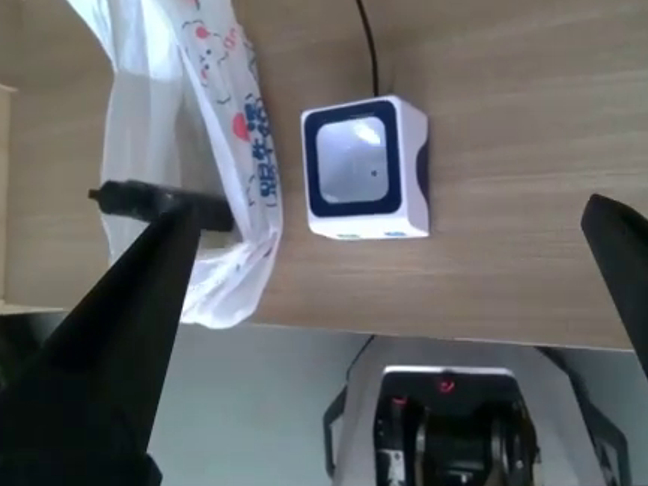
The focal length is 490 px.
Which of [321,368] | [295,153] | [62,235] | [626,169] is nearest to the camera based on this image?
[626,169]

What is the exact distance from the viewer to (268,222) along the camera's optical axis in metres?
0.47

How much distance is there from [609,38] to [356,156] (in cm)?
21.5

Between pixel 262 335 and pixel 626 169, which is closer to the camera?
pixel 626 169

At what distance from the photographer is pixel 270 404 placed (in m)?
1.46

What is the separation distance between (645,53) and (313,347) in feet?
3.77

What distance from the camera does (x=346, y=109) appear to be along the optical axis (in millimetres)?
400

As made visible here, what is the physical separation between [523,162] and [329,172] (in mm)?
159

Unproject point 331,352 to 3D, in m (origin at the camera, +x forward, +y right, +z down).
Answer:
(1.348, 0.023, 0.302)

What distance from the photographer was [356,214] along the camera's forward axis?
0.40 m

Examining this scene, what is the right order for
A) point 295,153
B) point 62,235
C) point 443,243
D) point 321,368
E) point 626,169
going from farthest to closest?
point 321,368 > point 62,235 > point 295,153 > point 443,243 > point 626,169

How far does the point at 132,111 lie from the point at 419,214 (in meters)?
0.36

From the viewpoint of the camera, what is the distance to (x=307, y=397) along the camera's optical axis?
1.40 metres

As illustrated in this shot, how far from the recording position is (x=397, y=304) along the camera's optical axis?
1.436 feet

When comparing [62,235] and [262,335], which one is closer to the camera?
[62,235]

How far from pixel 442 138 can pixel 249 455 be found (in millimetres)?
1336

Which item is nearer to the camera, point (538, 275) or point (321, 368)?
point (538, 275)

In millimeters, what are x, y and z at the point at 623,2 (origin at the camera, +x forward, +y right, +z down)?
(359, 229, -185)

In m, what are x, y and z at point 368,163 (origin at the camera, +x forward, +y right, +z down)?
(0.393, 0.037, -0.064)

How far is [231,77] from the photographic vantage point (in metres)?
0.47

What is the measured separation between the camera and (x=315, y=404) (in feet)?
4.54

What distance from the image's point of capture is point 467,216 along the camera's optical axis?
41.1 centimetres

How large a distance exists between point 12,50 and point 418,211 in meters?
0.70
